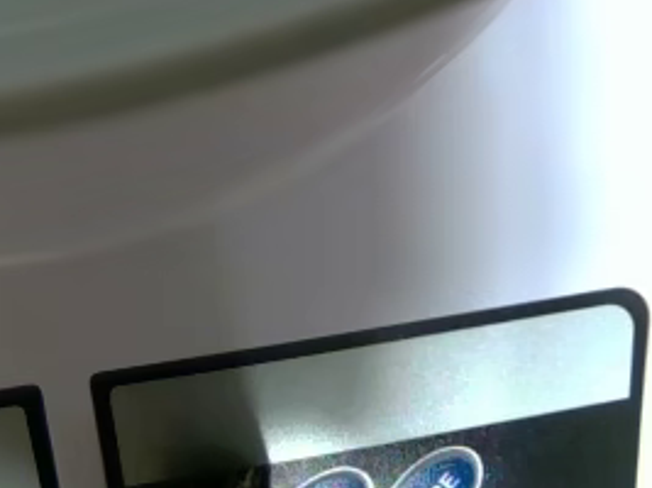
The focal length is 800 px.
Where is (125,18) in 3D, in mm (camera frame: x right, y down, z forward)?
(-21, -24, 83)

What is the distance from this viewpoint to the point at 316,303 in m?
0.090

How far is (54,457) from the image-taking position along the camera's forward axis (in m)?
0.085

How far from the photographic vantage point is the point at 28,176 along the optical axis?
0.075m

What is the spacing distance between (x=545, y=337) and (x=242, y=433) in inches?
1.52

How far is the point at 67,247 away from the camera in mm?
80

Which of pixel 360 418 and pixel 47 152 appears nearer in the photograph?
pixel 47 152

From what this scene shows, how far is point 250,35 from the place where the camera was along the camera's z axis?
0.082 meters

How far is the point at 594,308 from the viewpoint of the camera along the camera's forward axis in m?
0.102

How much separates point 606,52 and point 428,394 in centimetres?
4.4

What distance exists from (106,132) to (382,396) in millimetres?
45

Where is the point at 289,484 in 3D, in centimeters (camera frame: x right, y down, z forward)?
(-0.5, 2.9, 9.5)

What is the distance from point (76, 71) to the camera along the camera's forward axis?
0.076 meters

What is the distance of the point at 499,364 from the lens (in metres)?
0.099

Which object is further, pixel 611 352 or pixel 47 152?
pixel 611 352

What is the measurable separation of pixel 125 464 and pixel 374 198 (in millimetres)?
41

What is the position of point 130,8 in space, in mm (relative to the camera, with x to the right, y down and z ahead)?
(-21, -25, 84)

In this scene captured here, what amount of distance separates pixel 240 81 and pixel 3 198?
2.7 cm

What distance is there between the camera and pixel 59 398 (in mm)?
84

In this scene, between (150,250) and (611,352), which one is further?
(611,352)

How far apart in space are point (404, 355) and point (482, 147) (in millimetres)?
25
